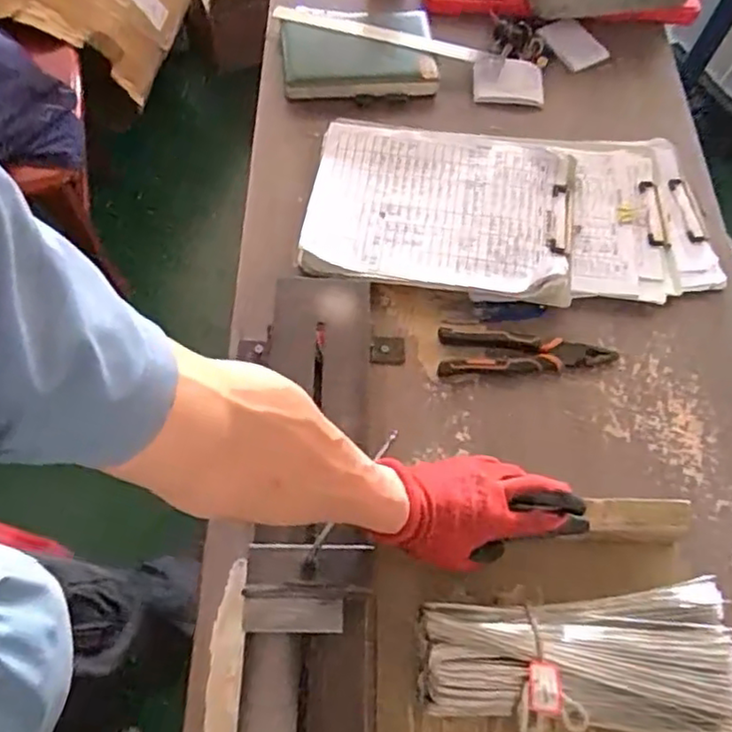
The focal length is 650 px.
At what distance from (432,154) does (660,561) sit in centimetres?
50.2

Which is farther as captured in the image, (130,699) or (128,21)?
(128,21)

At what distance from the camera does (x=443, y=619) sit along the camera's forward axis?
0.547 metres

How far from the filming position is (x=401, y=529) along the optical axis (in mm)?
527

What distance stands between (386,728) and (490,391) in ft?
1.055

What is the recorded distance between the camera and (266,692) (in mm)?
552

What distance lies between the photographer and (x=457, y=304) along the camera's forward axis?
0.728 metres

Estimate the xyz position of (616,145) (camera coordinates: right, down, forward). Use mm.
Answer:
(313, -278, 796)

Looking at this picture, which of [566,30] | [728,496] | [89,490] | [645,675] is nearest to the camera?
[645,675]

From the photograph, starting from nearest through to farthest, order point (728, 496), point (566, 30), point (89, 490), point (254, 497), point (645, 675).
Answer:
point (254, 497)
point (645, 675)
point (728, 496)
point (566, 30)
point (89, 490)

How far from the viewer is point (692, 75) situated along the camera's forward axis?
4.813ft

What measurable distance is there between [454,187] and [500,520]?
1.295 ft

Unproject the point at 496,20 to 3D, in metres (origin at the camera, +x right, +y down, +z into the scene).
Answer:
(0.184, -0.490, 0.886)

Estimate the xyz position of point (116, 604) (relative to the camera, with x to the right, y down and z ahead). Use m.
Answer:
(-0.218, 0.206, 0.581)

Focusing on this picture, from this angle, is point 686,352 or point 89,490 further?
point 89,490

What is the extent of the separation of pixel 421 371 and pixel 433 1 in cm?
57.7

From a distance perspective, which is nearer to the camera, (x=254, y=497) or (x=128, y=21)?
(x=254, y=497)

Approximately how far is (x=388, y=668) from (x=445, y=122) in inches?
25.89

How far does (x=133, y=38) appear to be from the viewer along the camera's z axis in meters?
1.241

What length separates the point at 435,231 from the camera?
2.392ft

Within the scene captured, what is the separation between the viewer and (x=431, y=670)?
0.532 m

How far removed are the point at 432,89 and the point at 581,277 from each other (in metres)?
0.327

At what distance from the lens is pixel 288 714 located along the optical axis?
545 mm
